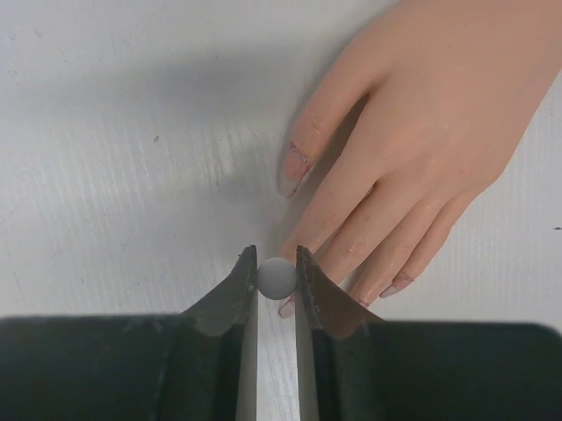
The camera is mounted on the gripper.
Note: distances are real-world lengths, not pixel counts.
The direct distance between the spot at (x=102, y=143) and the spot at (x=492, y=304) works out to two hundred twenty-two millimetres.
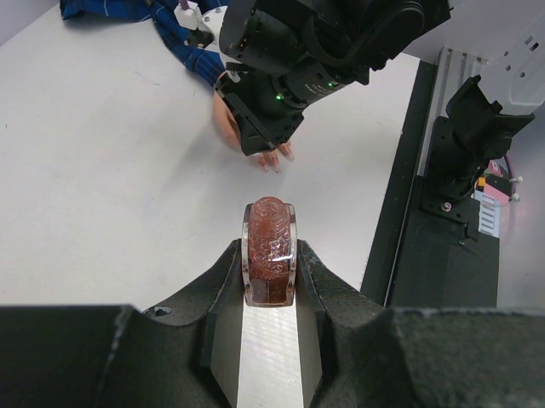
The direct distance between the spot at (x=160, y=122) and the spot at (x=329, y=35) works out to three hundred forty-six millimetres.
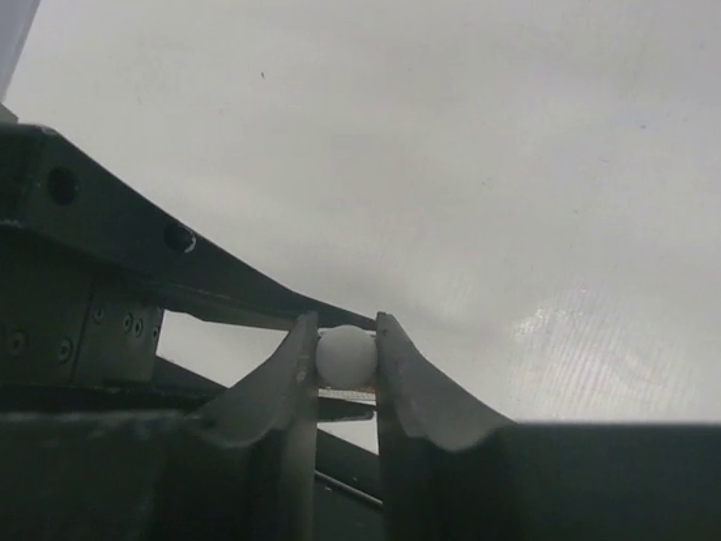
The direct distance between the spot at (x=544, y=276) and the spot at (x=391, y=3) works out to two hundred sixty-four millimetres.
